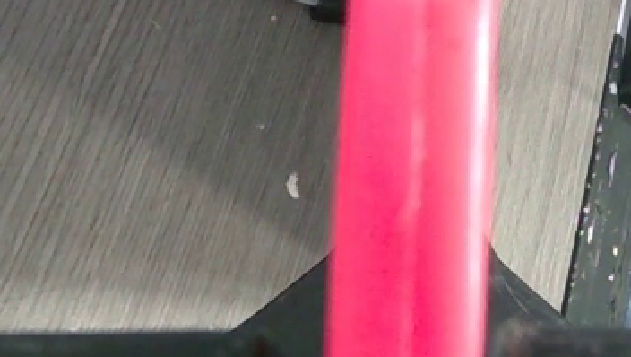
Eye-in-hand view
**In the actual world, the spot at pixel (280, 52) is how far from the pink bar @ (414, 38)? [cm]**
Roughly 27.5 cm

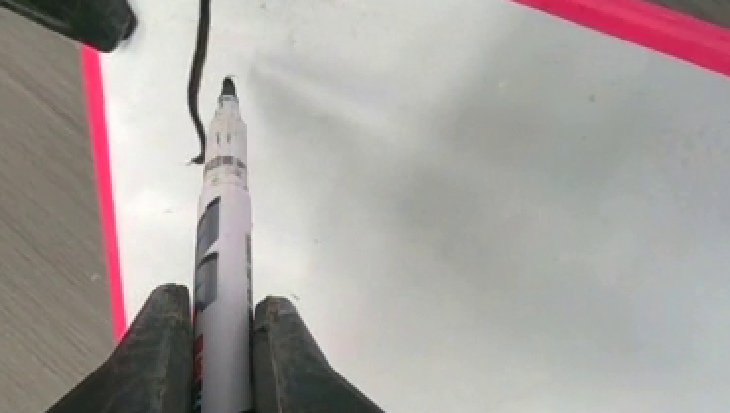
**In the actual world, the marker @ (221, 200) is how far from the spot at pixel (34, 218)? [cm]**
Roughly 31.0 cm

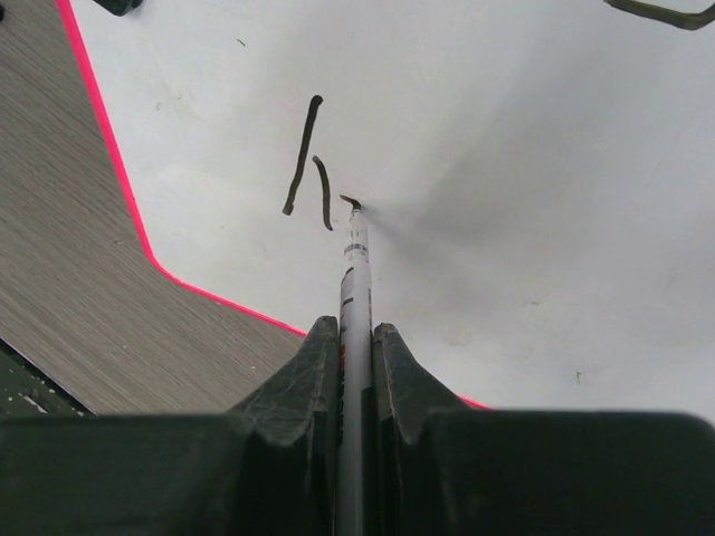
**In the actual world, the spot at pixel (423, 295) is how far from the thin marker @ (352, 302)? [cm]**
Roughly 8.2 cm

